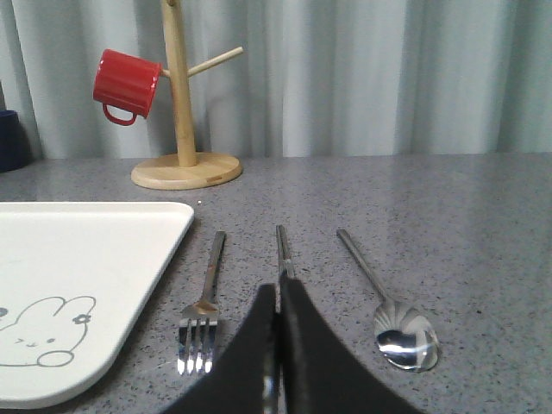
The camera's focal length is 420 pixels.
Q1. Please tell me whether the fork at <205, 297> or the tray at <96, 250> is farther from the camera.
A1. the tray

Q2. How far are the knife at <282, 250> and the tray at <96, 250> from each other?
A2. 16.5cm

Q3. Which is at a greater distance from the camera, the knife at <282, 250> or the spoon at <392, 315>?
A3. the knife

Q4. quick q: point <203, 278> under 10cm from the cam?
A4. no

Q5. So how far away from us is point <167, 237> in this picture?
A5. 39.9cm

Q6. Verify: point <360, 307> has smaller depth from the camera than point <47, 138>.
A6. yes

